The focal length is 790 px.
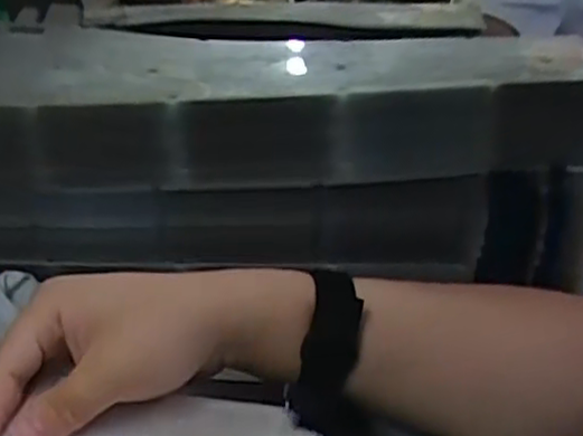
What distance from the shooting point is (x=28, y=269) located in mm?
551

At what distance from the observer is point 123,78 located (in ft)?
1.622

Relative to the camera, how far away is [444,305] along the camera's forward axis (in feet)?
1.394

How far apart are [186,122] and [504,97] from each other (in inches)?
7.43

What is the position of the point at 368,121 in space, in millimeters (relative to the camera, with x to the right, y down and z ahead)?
(45, -57, 476)

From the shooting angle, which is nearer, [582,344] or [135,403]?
[135,403]

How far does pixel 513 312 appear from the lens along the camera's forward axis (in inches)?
16.89

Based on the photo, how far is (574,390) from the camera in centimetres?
41.5

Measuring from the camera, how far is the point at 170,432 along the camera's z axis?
14.47 inches

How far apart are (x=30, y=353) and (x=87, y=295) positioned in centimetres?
3.8

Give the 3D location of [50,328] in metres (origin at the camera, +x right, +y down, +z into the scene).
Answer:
(-0.113, 0.052, 0.366)

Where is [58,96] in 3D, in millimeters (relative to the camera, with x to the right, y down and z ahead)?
(-148, -77, 504)

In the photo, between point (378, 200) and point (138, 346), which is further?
point (378, 200)

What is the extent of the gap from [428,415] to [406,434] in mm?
21

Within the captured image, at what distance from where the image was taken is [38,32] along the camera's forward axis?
579mm

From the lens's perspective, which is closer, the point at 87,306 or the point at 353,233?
the point at 87,306

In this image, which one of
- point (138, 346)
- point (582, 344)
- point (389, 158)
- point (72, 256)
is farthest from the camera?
point (72, 256)

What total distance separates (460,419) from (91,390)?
190mm

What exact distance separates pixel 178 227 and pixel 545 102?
0.787 feet

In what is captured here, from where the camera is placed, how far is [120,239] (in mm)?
536

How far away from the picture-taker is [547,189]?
472mm

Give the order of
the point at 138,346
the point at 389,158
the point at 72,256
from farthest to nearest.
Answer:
the point at 72,256
the point at 389,158
the point at 138,346

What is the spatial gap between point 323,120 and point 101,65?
160mm
